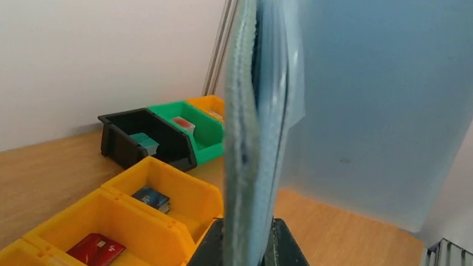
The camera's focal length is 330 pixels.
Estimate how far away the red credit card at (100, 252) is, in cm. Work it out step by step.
True span ~ 5.4 cm
Opposite edges: (80, 241), (113, 260)
Span in the image = sqrt((113 - 80)**2 + (260 - 241)**2) = 38 px
Depth = focal length * true span / span in the image = 330 * 5.4 / 38 = 46.9 cm
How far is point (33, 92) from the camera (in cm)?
59.1
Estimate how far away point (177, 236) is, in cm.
42.9
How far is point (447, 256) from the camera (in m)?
0.69
